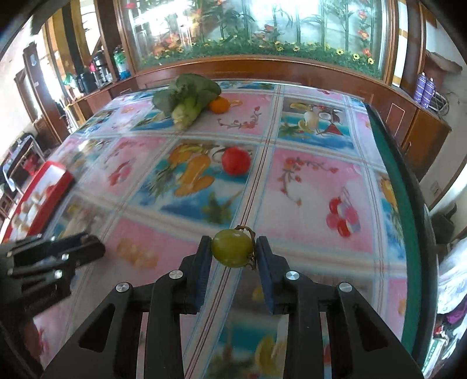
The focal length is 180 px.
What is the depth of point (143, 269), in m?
0.14
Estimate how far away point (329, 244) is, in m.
0.14
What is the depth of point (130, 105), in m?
0.40
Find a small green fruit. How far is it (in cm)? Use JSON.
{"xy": [231, 247], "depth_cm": 10.5}
